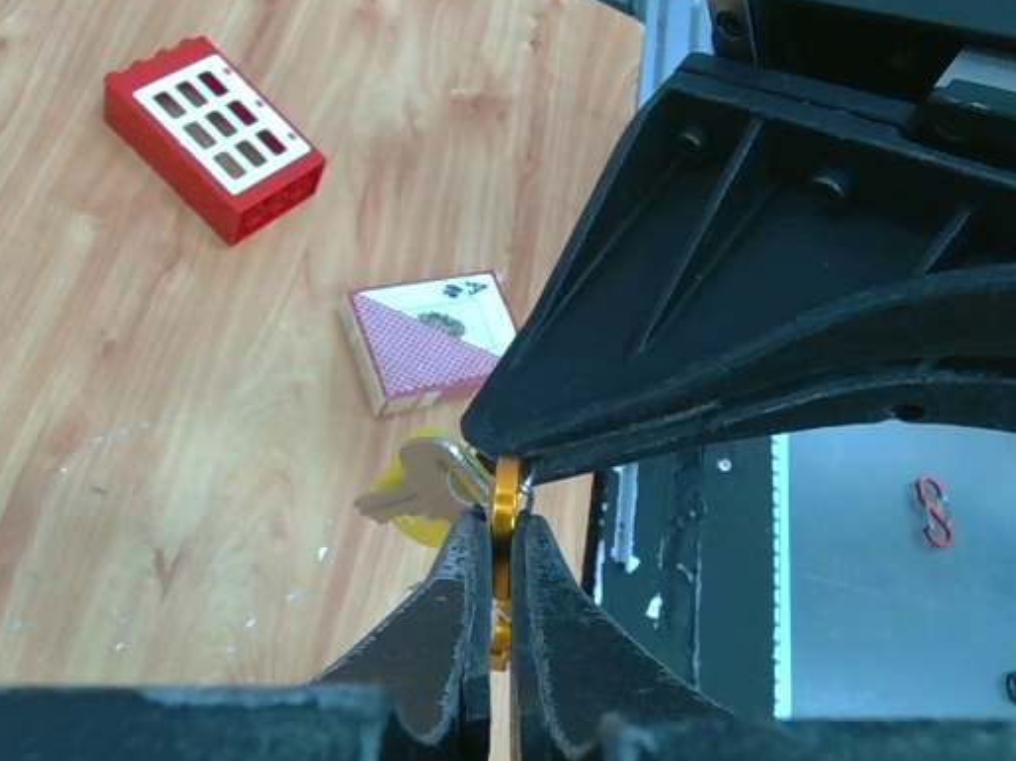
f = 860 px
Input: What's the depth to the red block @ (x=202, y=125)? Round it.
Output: 43 cm
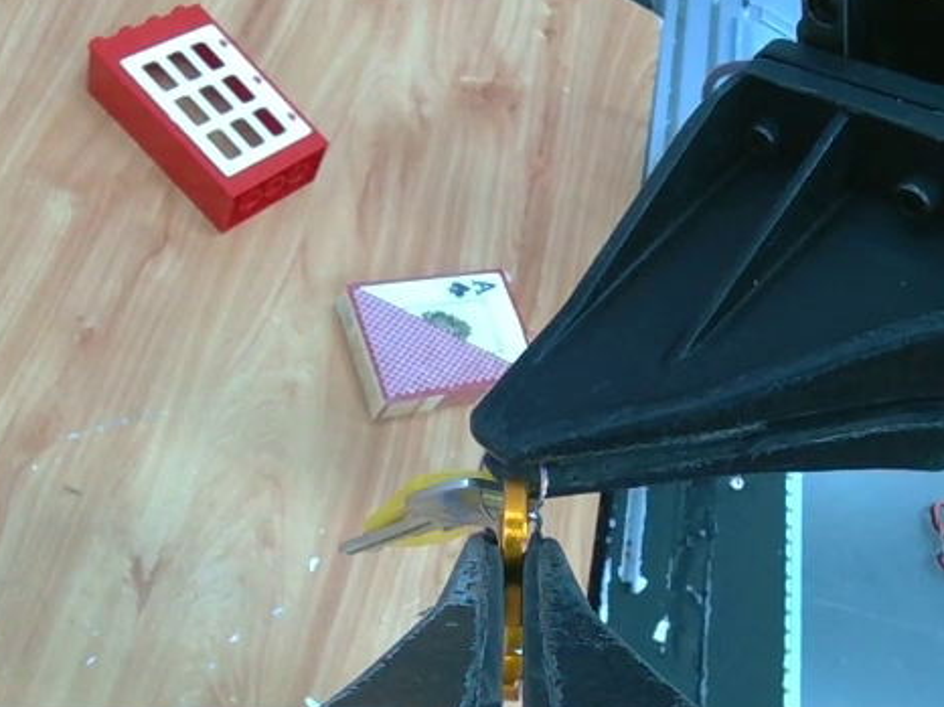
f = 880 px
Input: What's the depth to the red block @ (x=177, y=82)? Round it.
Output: 41 cm
